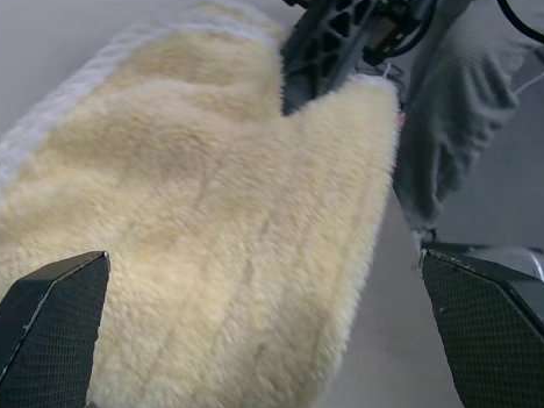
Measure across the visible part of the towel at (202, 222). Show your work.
Actual span ≈ 11.2 cm
Opposite edges: (18, 122), (356, 307)
Apparent span = √((356 - 18)² + (307 - 122)²) = 385 px
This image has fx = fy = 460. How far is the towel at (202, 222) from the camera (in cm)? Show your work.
Depth = focal length · actual span / apparent span = 460 · 11.2 / 385 = 13.4 cm
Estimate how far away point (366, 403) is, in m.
0.152
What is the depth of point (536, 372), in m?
0.064
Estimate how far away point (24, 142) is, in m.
0.133
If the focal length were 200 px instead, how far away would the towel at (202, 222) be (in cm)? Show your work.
Depth = focal length · actual span / apparent span = 200 · 11.2 / 385 = 5.8 cm
